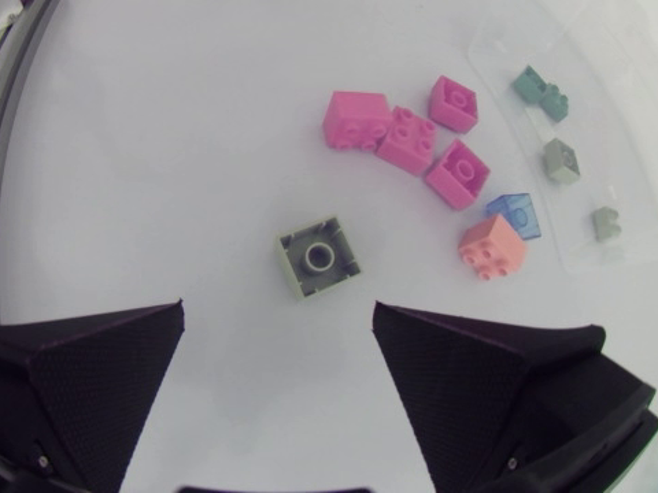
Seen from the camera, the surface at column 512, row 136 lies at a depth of 229 millimeters.
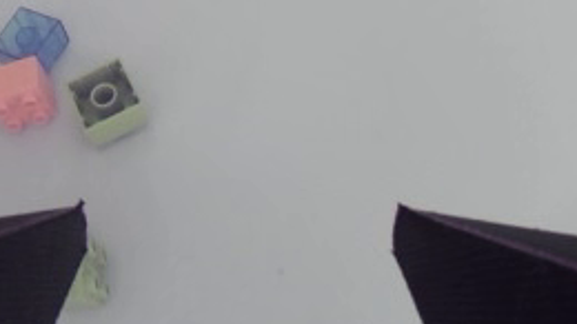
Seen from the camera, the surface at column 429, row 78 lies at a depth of 267 millimeters.
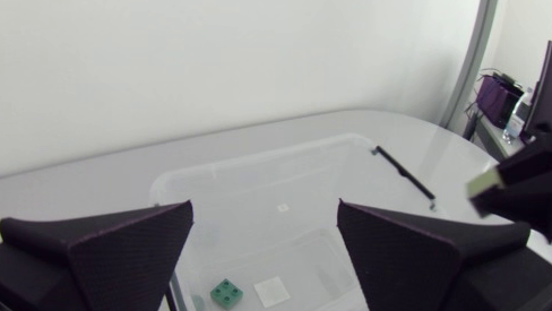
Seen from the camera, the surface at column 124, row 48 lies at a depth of 397 millimeters.
